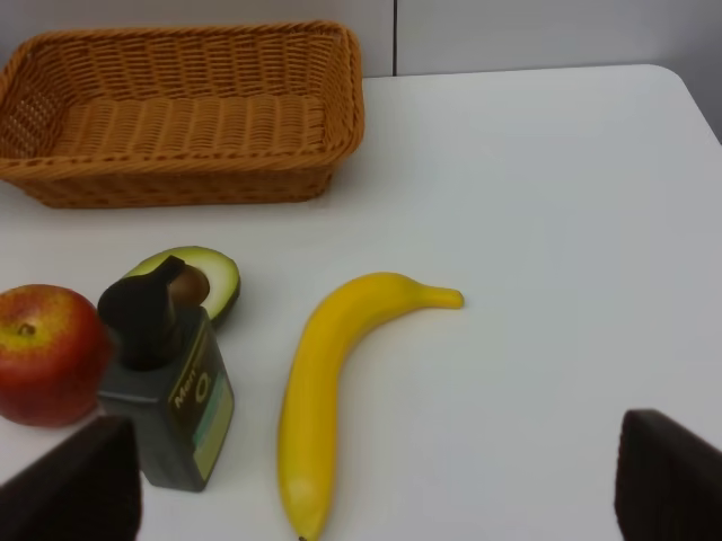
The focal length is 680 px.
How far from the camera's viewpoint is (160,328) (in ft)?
1.038

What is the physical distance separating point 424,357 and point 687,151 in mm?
311

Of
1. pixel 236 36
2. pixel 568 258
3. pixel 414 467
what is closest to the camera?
pixel 414 467

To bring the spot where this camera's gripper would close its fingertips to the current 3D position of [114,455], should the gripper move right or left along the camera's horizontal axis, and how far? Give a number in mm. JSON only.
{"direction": "left", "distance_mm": 43}

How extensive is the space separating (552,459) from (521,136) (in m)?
0.307

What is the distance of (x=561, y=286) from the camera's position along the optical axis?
48.6 centimetres

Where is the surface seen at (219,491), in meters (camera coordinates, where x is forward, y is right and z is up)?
(0.395, -0.081, -0.125)

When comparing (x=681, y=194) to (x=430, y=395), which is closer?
(x=430, y=395)

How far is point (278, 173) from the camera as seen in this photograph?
19.65 inches

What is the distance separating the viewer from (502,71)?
0.670 metres

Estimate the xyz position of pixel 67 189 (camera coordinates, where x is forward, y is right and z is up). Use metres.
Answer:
(0.523, -0.224, 0.065)

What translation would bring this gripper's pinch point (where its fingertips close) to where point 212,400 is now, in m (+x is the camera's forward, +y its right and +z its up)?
(0.264, -0.088, -0.040)

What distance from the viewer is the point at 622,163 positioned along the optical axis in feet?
1.878

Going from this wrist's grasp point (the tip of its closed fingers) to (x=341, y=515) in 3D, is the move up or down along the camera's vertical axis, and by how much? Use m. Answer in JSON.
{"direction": "down", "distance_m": 0.104}

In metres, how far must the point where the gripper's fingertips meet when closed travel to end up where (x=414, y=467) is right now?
0.293

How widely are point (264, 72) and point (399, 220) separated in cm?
20.4

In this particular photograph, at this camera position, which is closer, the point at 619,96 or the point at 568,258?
the point at 568,258

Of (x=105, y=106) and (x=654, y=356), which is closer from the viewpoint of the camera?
(x=654, y=356)

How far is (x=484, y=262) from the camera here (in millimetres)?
505

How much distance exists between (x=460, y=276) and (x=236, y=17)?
12.52 inches

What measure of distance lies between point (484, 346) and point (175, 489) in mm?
212

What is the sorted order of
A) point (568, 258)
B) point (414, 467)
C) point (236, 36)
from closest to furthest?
point (414, 467) < point (568, 258) < point (236, 36)

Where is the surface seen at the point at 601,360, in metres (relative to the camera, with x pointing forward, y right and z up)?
(0.443, 0.156, -0.055)

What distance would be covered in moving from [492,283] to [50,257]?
1.097 ft

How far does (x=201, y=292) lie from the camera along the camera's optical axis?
0.446m

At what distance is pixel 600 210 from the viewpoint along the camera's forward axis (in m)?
0.536

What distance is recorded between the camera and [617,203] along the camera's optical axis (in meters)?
0.541
